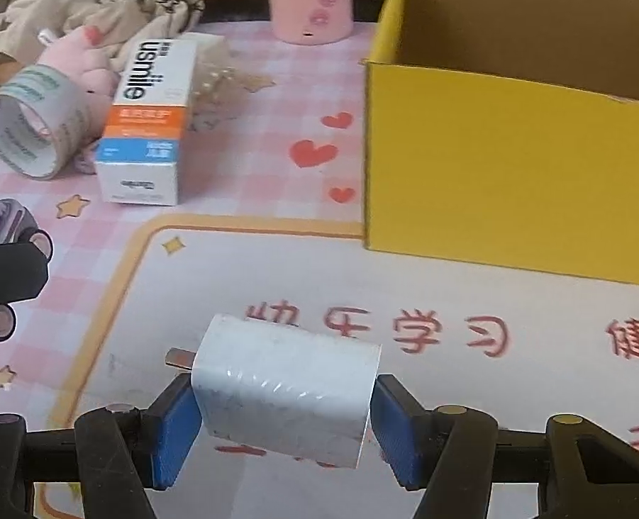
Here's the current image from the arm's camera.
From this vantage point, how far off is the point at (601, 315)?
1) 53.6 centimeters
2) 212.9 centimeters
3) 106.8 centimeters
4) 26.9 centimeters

4

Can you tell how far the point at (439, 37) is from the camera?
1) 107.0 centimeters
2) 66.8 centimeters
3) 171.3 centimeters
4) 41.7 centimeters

4

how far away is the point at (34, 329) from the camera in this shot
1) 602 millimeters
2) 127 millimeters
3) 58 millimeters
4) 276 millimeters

4

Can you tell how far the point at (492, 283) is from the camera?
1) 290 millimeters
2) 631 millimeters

1

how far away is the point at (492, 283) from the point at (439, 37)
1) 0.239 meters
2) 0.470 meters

1

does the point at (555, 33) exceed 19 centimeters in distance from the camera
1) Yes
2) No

1

